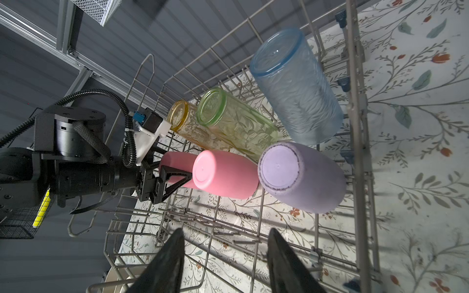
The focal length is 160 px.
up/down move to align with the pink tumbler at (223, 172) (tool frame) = 2.5 inches down
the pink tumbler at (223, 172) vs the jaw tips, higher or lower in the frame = higher
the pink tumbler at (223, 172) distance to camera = 9.9 inches
